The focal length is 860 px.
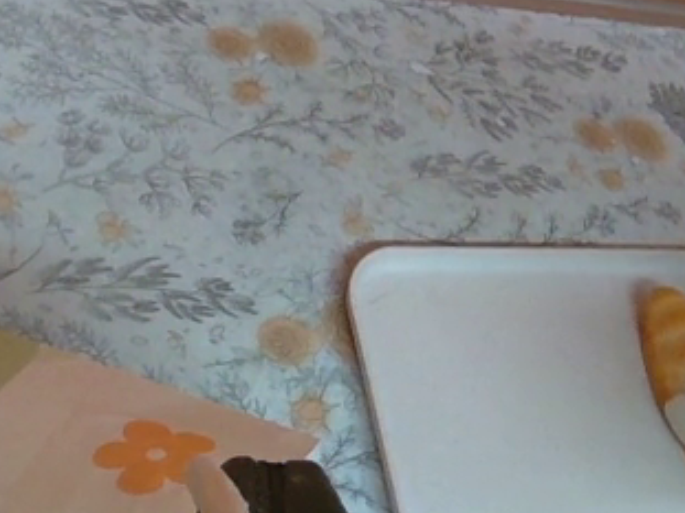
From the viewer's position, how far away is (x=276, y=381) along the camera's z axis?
0.420 meters

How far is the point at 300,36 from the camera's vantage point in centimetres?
55.5

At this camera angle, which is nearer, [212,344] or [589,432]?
[212,344]

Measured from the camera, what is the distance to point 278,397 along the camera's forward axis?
1.366 feet

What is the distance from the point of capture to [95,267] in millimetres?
416

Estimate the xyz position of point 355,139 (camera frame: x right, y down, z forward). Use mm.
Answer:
(7, -71, 524)

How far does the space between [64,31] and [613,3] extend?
445mm

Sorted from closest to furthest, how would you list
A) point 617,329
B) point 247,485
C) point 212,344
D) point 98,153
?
point 247,485 < point 212,344 < point 98,153 < point 617,329

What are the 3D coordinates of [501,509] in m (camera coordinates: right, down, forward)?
(0.074, 0.120, 0.427)

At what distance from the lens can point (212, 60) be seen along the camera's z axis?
51.6 centimetres

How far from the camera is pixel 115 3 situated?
1.681ft

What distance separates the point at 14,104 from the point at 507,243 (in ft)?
0.965

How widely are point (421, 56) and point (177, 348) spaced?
0.285 meters

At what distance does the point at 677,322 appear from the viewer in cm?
49.8

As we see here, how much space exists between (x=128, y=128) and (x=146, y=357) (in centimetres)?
13.7

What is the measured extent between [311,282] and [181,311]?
0.242 feet

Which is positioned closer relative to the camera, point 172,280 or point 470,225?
point 172,280

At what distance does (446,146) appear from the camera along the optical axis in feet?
1.796

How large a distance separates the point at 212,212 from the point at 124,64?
110mm

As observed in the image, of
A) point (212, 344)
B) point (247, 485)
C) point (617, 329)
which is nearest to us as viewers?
point (247, 485)

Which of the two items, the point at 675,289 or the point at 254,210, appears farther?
the point at 675,289

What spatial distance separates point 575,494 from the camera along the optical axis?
1.467ft

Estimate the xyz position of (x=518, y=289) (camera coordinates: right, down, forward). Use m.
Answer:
(0.099, 0.018, 0.504)
